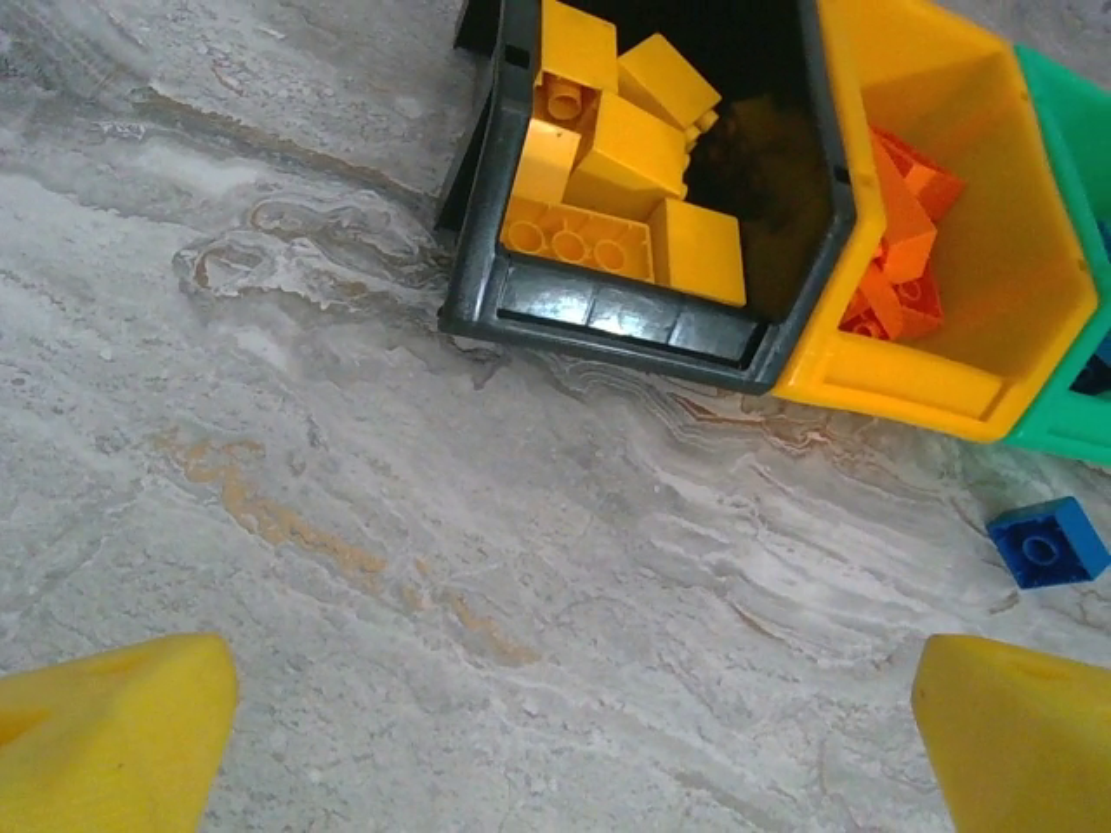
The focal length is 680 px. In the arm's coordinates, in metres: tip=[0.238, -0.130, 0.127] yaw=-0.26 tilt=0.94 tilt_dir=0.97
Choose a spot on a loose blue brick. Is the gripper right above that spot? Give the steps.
Loose blue brick: at (1047, 544)
Where the gripper would land: (404, 695)
Gap right in the picture ≈ 0.264 m
Gap up in the picture ≈ 0.063 m
Picture right, in the arm's axes = (cos(yaw), sin(yaw)) = (cos(-0.26), sin(-0.26)) = (0.966, -0.257)
Picture up, in the arm's axes = (-sin(yaw), cos(yaw)) = (0.257, 0.966)
Move = gap right × picture right + gap up × picture up = 0.264 × (0.966, -0.257) + 0.063 × (0.257, 0.966) = (0.271, -0.007) m
Target = tip + move = (0.238, -0.130) + (0.271, -0.007) = (0.509, -0.137) m
Length of the move = √(0.271² + (-0.007)²) = 0.271 m
Lined up (within 0.02 m)? 0.271 ≥ 0.02, so no
